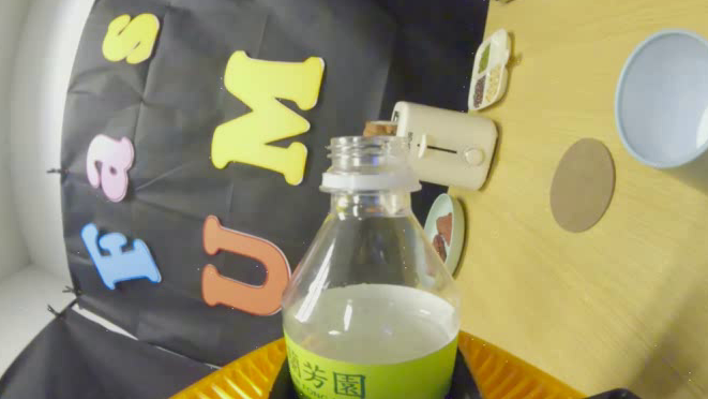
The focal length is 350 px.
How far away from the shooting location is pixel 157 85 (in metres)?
0.787

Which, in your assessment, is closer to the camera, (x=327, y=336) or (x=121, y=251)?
(x=327, y=336)

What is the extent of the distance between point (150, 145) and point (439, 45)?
0.809 metres

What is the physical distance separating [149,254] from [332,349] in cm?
104.0

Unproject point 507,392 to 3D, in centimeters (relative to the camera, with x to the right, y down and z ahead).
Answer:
(4.7, 7.0, 8.4)

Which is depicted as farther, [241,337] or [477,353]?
[241,337]

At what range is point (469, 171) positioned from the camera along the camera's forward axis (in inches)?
19.44

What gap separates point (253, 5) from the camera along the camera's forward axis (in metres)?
0.722

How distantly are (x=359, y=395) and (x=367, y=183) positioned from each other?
3.04 inches

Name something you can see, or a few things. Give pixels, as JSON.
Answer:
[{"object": "round coaster", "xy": [582, 185]}, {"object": "tilted-looking desk", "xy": [664, 305]}]

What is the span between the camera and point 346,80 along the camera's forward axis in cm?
75.5

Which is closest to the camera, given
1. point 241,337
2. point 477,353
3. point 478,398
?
point 478,398

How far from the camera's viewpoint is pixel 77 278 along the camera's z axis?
3.204 feet

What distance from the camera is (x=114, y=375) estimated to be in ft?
2.793

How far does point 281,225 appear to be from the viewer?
853mm

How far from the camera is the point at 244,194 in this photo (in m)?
0.841

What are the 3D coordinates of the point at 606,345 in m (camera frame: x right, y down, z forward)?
(0.193, 0.131, 0.187)

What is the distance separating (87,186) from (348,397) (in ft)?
3.874
